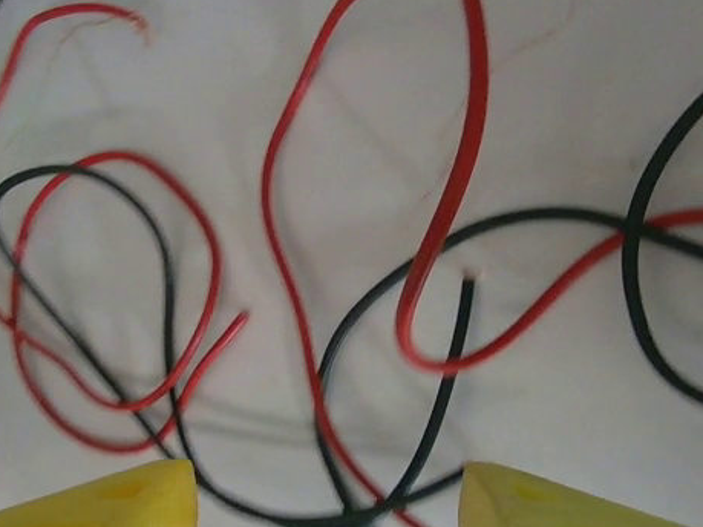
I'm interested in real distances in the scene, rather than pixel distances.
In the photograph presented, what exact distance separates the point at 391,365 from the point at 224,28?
0.378ft

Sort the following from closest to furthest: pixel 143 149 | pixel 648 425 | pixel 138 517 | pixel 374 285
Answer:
pixel 138 517 < pixel 648 425 < pixel 374 285 < pixel 143 149

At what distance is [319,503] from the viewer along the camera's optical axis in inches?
7.06

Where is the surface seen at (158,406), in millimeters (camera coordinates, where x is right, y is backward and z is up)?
(-68, -207, -50)

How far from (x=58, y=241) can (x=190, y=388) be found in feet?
0.273

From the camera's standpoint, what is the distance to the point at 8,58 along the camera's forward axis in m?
0.235

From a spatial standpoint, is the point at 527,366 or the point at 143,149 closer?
the point at 527,366

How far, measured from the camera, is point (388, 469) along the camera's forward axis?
0.553ft

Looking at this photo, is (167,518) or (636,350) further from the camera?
(636,350)

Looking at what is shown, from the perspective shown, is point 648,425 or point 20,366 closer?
point 648,425

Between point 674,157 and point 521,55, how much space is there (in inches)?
1.66

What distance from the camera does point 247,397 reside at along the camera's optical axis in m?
0.189

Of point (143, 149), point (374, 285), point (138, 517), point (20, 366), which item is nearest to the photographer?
point (138, 517)

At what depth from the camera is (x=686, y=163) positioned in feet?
0.439

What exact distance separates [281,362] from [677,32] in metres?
0.131

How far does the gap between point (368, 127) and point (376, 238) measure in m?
0.030

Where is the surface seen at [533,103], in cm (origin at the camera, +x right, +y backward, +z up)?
(4.4, -14.7, 3.8)

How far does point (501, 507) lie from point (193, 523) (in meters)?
0.047

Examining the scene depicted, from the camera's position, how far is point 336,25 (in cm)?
16.9

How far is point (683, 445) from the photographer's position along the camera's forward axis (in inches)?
5.37

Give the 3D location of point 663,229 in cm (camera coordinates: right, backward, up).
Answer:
(6.9, -13.6, 0.8)

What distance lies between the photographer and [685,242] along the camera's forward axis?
133 mm

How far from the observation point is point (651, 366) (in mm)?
139
